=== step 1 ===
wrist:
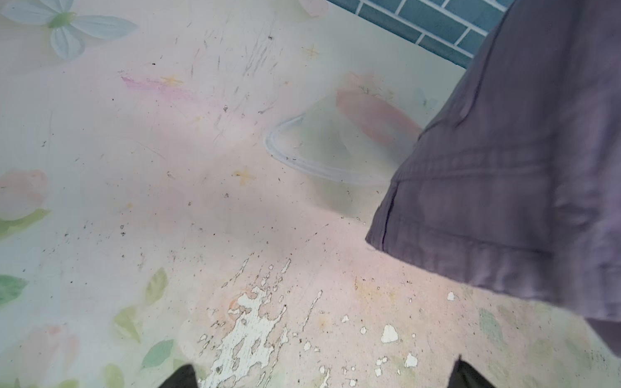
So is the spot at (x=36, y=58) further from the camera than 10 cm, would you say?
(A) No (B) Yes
(B) Yes
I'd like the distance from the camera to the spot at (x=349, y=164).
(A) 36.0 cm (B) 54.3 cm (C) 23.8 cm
(A) 36.0 cm
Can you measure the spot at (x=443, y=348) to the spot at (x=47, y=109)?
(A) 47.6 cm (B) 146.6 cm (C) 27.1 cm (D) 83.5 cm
(A) 47.6 cm
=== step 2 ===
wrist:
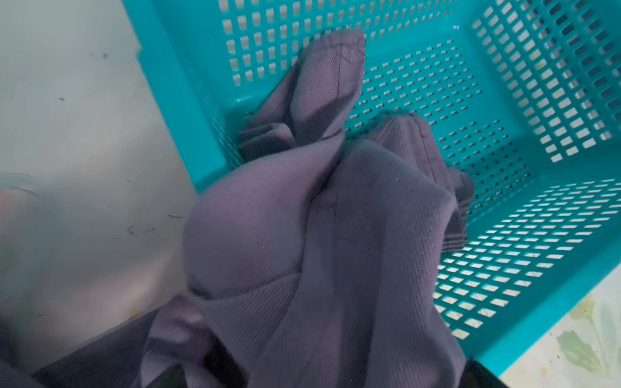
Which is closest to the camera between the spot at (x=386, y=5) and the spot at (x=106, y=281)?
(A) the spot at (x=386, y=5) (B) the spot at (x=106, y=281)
(B) the spot at (x=106, y=281)
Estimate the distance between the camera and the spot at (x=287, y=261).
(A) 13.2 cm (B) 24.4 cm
(A) 13.2 cm
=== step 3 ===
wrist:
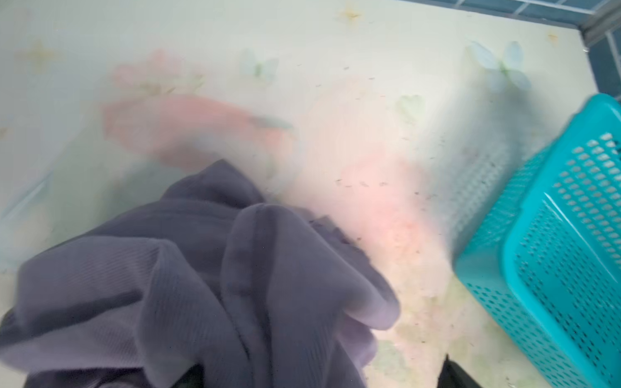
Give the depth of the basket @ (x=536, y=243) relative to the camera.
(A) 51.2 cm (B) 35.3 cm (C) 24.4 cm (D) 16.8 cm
(B) 35.3 cm
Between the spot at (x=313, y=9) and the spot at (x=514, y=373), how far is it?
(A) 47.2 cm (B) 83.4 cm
(A) 47.2 cm
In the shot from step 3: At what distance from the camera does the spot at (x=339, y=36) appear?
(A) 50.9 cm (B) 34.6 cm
(B) 34.6 cm
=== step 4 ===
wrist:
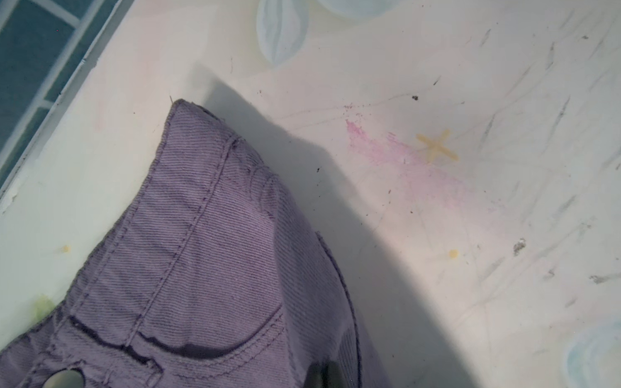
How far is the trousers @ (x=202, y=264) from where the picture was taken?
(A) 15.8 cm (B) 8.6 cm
(A) 15.8 cm
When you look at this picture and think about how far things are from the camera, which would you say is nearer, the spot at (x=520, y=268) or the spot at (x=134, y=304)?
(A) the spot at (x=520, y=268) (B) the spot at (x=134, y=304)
(A) the spot at (x=520, y=268)
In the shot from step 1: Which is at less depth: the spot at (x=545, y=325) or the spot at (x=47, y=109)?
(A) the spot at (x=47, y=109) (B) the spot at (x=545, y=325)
(A) the spot at (x=47, y=109)
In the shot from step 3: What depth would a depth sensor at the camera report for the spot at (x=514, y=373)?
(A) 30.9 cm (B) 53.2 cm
(A) 30.9 cm
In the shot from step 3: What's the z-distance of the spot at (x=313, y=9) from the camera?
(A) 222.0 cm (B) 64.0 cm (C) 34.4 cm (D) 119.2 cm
(C) 34.4 cm
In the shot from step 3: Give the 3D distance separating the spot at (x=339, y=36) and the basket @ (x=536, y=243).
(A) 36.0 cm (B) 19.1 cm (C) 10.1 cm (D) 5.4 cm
(A) 36.0 cm
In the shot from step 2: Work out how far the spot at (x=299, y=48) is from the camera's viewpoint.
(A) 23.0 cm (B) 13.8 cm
(A) 23.0 cm
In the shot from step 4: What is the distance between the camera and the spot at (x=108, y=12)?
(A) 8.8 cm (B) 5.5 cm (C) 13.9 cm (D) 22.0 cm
(D) 22.0 cm
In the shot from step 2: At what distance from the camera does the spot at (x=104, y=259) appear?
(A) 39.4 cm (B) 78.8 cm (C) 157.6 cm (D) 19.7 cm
(D) 19.7 cm
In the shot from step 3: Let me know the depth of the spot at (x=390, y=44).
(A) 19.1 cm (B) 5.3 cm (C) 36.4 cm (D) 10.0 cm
(C) 36.4 cm
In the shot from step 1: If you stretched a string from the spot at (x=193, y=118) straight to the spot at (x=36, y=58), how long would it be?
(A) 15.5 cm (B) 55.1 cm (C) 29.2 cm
(A) 15.5 cm
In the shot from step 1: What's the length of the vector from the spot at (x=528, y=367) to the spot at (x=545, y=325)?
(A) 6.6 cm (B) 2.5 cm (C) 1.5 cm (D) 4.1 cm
(A) 6.6 cm
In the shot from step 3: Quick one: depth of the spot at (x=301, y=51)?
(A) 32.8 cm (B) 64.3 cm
(A) 32.8 cm
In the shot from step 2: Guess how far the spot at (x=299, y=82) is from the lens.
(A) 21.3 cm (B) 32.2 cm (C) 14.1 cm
(A) 21.3 cm
